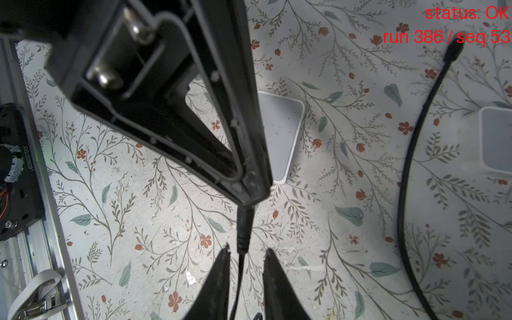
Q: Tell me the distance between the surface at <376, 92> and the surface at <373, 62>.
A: 4.4 centimetres
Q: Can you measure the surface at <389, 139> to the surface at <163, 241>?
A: 31.6 centimetres
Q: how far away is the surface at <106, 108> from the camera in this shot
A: 6.8 centimetres
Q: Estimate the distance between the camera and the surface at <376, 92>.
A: 24.2 centimetres
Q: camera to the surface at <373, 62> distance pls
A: 25.1 centimetres
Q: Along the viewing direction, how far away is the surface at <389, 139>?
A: 22.7 centimetres
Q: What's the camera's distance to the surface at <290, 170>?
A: 23.5 centimetres
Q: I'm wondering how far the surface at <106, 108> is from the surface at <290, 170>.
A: 20.3 centimetres
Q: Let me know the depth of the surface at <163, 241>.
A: 23.6 centimetres
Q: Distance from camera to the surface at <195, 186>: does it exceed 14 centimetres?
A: yep
